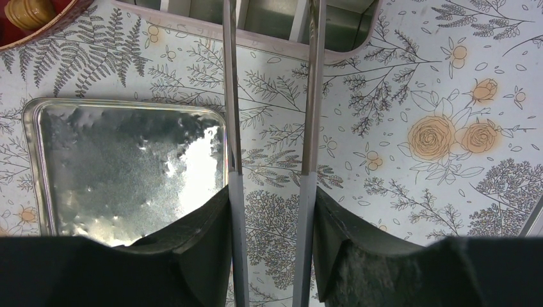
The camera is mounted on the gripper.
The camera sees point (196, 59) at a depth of 23.4 cm.
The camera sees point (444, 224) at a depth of 25.5 cm.
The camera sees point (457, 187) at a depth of 24.7 cm.
